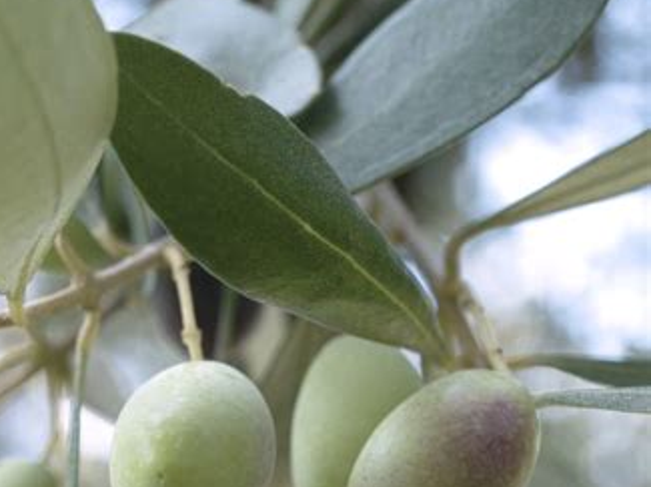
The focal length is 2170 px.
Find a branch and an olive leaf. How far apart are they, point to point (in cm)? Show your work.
Branch: at (29, 311), depth: about 23.3 cm
Olive leaf: at (257, 199), depth: about 21.3 cm
Gap in the image plane: about 2.6 cm
Depth gap = 23.3 - 21.3 = 2.0 cm
Straight-line distance = sqrt(gap in the image plane^2 + depth gap^2) = sqrt(2.6^2 + 2.0^2) = 3.3 cm
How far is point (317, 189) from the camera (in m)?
0.213
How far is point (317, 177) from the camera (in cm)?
21.2
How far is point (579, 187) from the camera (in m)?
0.247
